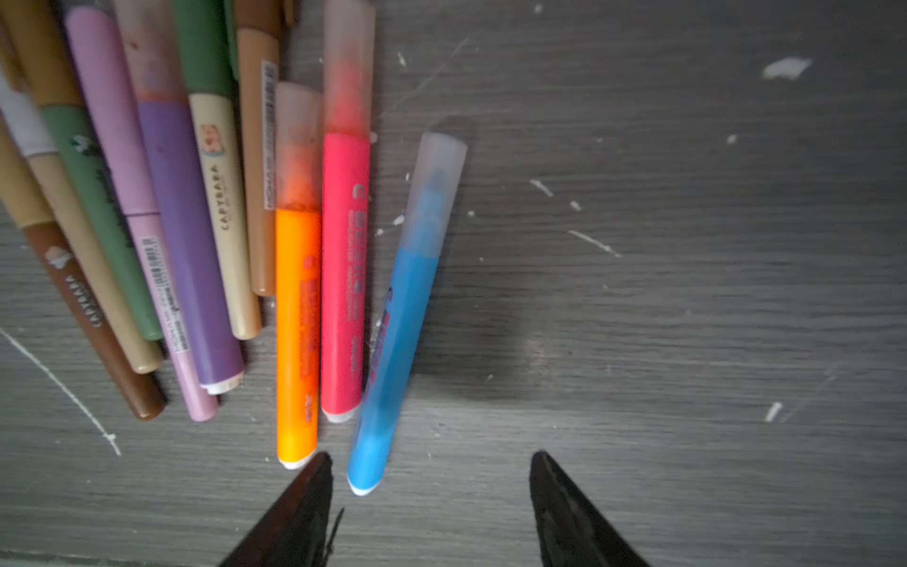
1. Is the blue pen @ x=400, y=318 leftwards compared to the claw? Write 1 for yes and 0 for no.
1
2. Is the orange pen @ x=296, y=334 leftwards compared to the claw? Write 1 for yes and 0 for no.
1
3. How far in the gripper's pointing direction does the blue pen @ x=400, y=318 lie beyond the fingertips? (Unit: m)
About 0.032 metres
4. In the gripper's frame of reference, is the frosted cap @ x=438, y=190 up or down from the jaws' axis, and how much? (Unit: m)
Up 0.067 metres
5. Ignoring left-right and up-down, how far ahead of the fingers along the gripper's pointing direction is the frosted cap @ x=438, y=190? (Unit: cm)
About 4.3 centimetres
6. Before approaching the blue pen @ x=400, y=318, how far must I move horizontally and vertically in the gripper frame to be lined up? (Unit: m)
Left 0.015 metres, up 0.028 metres
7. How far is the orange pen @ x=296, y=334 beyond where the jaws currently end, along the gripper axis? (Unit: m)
About 0.031 metres
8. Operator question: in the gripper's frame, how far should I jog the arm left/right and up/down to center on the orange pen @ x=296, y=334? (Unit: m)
Left 0.051 metres, up 0.023 metres
